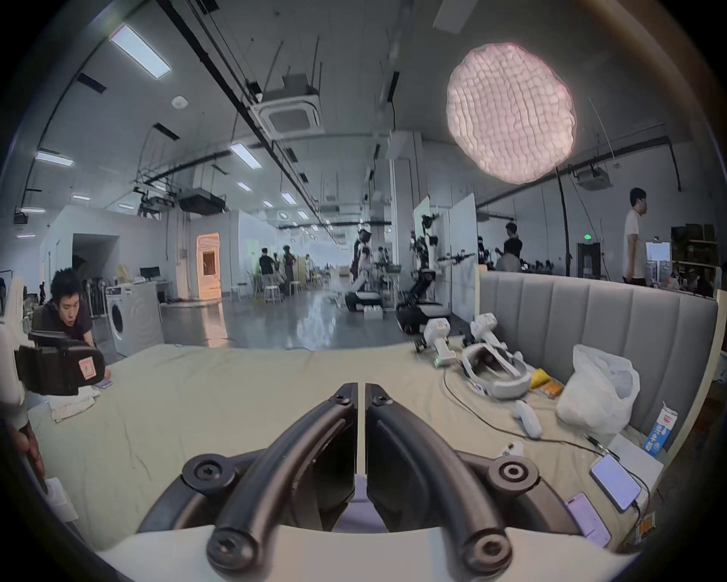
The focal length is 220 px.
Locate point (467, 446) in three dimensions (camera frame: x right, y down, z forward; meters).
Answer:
(0.237, 0.355, 0.369)

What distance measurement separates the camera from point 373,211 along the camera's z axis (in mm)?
7198

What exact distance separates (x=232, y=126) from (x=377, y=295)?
16.580 ft

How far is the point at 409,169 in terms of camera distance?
5.618 meters

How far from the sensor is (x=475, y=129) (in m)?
0.947

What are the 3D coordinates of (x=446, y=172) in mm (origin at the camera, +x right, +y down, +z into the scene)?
(2752, -3979, 6149)

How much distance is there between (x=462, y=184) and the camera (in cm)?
636.8

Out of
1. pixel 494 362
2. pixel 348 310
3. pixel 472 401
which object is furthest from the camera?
pixel 348 310

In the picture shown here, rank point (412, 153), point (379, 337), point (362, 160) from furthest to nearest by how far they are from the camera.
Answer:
1. point (362, 160)
2. point (412, 153)
3. point (379, 337)

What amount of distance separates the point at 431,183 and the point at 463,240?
4.373m

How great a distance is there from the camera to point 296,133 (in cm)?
294.2

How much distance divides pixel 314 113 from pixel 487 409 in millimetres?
3779

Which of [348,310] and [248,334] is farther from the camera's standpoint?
[348,310]

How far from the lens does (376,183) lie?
6885 millimetres

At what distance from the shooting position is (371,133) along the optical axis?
523.2cm

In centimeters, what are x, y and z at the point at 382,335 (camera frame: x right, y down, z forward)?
(23.8, 57.8, 274.2)

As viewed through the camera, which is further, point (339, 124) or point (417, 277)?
point (339, 124)

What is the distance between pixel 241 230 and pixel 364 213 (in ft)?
14.015

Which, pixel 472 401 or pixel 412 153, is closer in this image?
pixel 472 401

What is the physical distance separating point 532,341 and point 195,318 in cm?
524.8

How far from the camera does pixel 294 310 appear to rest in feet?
14.674

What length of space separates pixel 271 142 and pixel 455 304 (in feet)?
16.550

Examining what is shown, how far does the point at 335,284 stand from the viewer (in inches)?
265.45
